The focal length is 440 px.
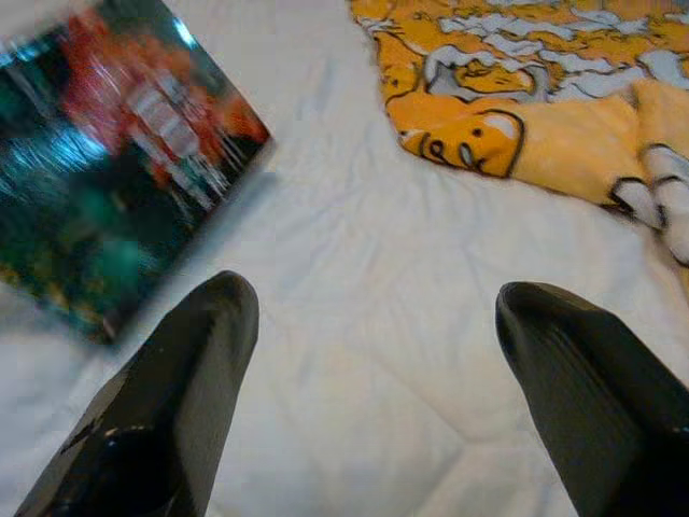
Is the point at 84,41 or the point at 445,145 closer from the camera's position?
the point at 84,41

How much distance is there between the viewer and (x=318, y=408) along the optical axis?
229 millimetres

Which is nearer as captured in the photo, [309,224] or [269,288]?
[269,288]

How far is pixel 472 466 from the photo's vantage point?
0.738 ft

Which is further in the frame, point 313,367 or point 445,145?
point 445,145

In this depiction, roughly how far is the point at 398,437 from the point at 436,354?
2.11 inches

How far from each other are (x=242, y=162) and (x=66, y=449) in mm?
263

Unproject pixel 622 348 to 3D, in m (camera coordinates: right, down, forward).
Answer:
(0.043, 0.014, 0.067)

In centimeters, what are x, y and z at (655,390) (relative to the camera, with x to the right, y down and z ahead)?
(4.3, 1.9, 6.1)

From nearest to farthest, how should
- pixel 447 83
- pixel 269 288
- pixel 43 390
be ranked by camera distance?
pixel 43 390 → pixel 269 288 → pixel 447 83

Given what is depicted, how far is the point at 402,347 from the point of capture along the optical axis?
25.8 cm

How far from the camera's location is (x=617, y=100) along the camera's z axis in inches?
17.20

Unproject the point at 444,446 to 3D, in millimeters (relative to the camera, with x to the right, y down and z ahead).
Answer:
(52, 99, 227)

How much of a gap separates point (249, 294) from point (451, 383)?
17.8 cm

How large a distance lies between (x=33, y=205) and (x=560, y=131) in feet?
1.296

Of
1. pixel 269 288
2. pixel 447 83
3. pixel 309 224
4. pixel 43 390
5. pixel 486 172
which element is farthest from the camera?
pixel 447 83

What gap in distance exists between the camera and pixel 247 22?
76.8 cm

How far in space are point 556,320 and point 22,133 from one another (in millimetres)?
258

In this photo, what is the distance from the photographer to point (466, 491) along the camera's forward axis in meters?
0.221

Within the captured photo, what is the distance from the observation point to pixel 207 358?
68 millimetres

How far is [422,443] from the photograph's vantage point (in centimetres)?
22.6

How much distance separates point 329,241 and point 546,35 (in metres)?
0.677

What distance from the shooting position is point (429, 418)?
233 mm
